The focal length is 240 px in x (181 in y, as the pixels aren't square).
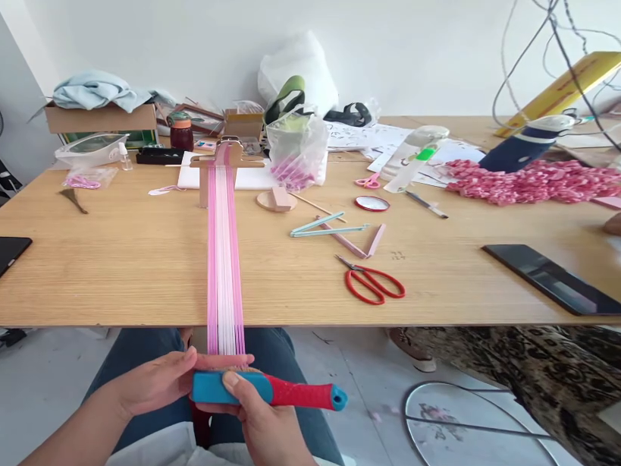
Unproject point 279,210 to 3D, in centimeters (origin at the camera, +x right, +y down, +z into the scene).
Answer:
(-6.4, -6.7, 55.2)

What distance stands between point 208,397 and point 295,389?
0.093 meters

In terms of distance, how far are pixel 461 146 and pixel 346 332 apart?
0.991m

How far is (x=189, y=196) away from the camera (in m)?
0.535

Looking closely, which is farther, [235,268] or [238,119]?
[238,119]

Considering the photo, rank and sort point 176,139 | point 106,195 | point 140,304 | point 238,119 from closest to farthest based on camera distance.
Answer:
point 140,304
point 106,195
point 176,139
point 238,119

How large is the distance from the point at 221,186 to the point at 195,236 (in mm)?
138

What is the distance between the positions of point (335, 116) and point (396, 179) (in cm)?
58.1

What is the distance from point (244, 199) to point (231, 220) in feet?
0.730

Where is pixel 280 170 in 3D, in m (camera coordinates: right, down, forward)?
(-0.071, -0.213, 0.639)

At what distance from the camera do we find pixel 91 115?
491 mm

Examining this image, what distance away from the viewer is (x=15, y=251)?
0.254 metres

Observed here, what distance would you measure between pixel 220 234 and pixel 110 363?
409 millimetres

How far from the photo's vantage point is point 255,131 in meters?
0.864

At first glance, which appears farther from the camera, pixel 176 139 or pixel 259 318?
pixel 176 139

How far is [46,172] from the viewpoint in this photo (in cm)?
44.5

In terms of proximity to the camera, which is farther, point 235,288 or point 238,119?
point 238,119

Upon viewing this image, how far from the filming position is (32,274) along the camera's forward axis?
249mm

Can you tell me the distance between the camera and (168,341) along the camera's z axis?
448 millimetres

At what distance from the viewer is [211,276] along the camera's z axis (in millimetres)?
325

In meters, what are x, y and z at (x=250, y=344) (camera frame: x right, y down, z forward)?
(-0.121, 0.324, 0.520)

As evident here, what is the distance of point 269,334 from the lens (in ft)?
1.824

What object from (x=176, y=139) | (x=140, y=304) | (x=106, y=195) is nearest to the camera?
(x=140, y=304)
